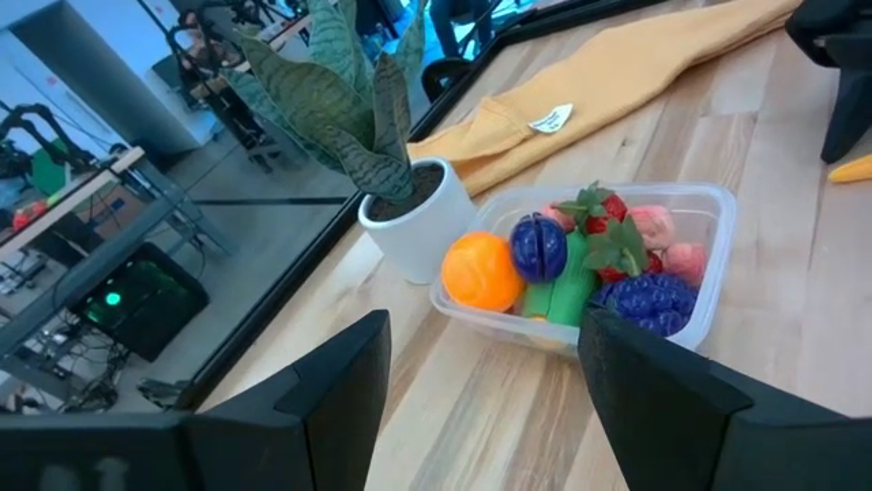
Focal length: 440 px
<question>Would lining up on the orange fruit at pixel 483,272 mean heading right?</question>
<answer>Yes</answer>
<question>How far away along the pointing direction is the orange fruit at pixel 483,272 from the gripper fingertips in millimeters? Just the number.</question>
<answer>158</answer>
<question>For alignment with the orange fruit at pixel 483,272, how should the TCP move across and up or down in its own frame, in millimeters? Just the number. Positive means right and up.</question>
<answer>16, -52</answer>
